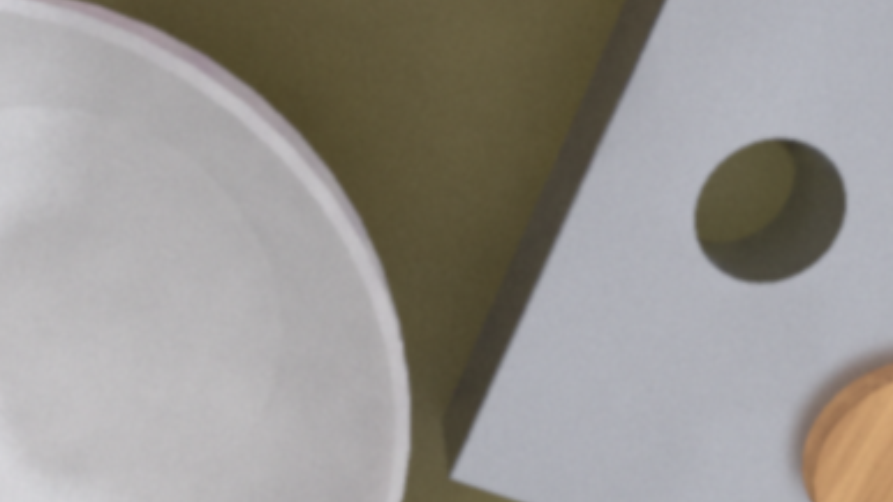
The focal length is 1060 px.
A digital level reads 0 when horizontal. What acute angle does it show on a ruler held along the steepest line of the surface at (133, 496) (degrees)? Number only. 2
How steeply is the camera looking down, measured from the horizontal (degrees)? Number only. 72
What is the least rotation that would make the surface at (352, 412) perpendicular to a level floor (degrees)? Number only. 33
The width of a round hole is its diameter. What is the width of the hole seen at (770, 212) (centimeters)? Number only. 3.3
